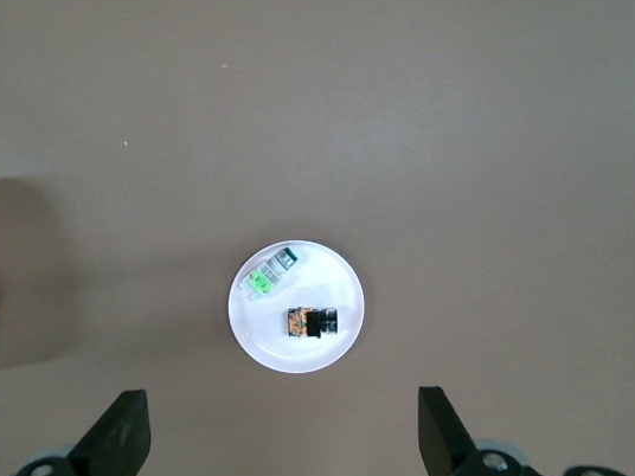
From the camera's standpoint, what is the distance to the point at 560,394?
0.668 meters

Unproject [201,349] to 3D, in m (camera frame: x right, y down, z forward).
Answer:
(-0.162, 0.156, 0.642)

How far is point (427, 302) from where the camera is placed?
25.43 inches

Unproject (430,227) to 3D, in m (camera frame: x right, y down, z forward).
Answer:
(0.156, -0.014, 0.634)

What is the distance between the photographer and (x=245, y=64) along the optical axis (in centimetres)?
60.1

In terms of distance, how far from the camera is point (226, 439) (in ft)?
2.157

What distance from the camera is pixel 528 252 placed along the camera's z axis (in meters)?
0.643

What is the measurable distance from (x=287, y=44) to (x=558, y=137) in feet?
1.281

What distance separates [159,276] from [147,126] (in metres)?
0.204

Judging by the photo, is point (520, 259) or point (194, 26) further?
point (520, 259)

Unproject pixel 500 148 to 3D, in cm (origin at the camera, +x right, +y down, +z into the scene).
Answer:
(25.0, -12.3, 62.6)

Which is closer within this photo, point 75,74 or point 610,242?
point 75,74

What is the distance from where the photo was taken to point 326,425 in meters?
0.661

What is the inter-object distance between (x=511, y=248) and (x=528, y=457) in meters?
0.314

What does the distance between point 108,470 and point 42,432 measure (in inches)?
25.95

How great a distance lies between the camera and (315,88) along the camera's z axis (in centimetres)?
60.8

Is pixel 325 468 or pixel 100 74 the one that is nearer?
pixel 100 74

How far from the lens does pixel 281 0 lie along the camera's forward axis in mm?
593

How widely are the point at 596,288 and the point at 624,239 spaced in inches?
3.10

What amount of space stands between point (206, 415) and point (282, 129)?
414 millimetres

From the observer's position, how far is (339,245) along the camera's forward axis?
633 millimetres
